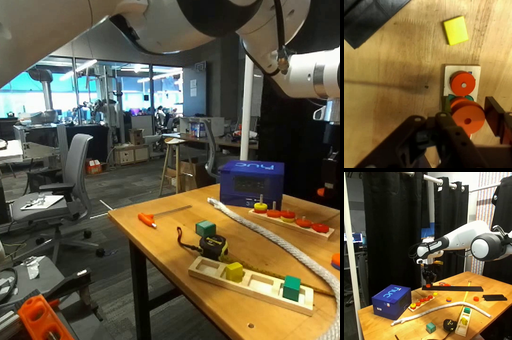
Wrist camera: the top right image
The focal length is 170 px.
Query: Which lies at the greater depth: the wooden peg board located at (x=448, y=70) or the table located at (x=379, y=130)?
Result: the table
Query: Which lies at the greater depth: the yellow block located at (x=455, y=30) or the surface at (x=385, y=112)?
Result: the surface at (x=385, y=112)
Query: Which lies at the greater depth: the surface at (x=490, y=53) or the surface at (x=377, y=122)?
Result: the surface at (x=377, y=122)
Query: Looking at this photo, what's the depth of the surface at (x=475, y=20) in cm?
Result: 23.3 cm
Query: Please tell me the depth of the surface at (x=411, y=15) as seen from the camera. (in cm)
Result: 23.1 cm
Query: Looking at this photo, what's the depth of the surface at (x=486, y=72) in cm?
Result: 26.0 cm
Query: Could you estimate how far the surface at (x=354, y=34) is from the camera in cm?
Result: 22.6 cm
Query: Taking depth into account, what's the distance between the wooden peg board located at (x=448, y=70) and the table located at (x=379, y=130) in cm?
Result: 15.8 cm
